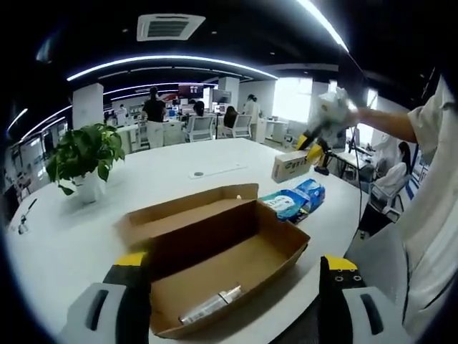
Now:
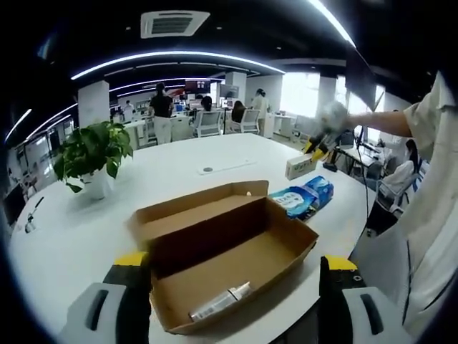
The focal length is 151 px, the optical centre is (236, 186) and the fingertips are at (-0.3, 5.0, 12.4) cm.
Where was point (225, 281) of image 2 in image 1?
[216, 284]
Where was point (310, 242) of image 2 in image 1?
[301, 244]
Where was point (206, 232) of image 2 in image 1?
[196, 235]
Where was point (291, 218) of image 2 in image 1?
[282, 221]
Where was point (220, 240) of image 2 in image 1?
[210, 243]
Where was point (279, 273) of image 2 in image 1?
[270, 275]
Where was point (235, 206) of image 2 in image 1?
[225, 209]
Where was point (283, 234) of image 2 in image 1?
[273, 237]
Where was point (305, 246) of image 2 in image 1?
[297, 248]
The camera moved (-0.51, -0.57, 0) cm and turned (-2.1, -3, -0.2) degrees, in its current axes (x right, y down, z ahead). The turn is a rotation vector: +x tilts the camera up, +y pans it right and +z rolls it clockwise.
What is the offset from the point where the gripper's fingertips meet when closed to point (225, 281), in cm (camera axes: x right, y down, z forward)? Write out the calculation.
Match in image 1: (216, 284)
Lens distortion: too large to triangulate
Estimated depth ≈ 24.7 cm
Right of the camera ≈ -2.0 cm
Down from the camera ≈ 18.0 cm
Offset = (right, down, depth) − fingertips = (-2.0, 18.0, 24.7) − (-0.3, 5.0, 12.4) = (-1.7, 13.0, 12.3) cm
Between the fingers? no
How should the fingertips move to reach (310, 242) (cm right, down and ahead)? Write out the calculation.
Match in image 1: (301, 244)
Lens distortion: too large to triangulate
Estimated depth ≈ 25.9 cm
Right of the camera ≈ 14.7 cm
Down from the camera ≈ 11.0 cm
Offset = (right, down, depth) − fingertips = (14.7, 11.0, 25.9) − (-0.3, 5.0, 12.4) = (15.0, 6.0, 13.5) cm
Between the fingers? no
